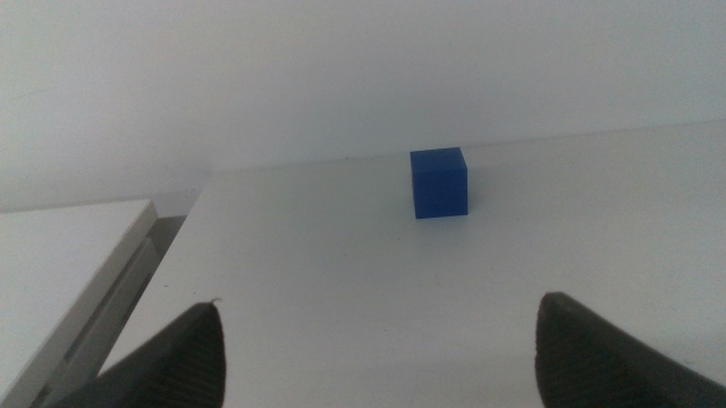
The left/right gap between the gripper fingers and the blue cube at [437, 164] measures 7 cm to the right.
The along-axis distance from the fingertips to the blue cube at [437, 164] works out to 37 cm.
